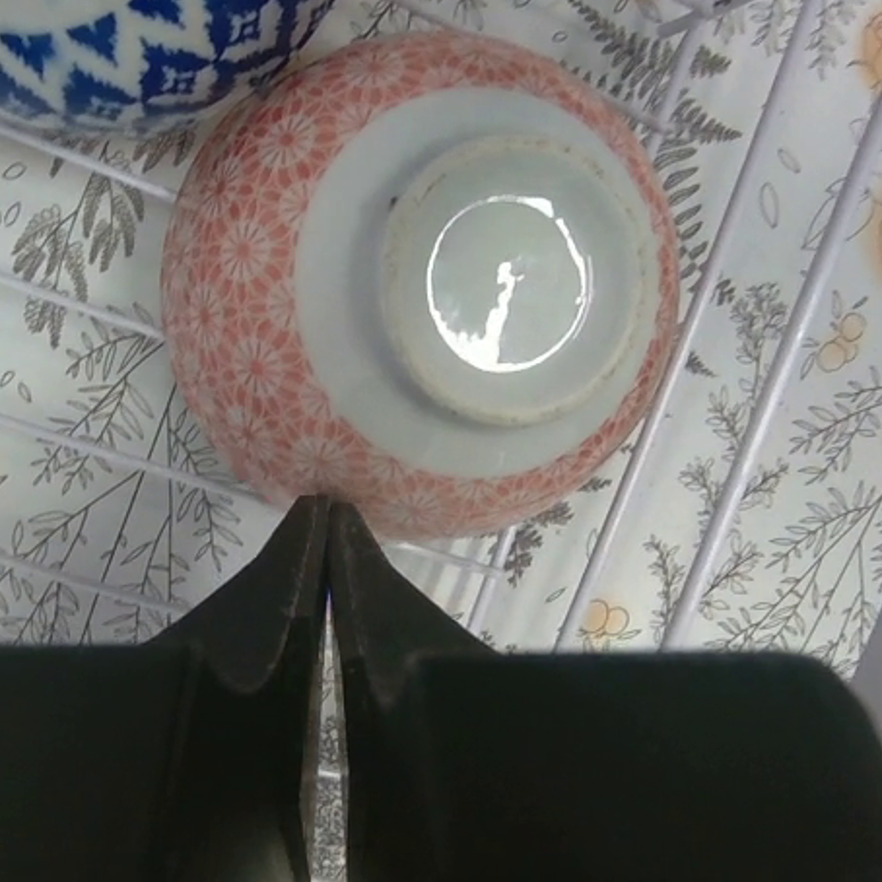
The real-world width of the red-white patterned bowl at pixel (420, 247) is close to 10.3 cm.
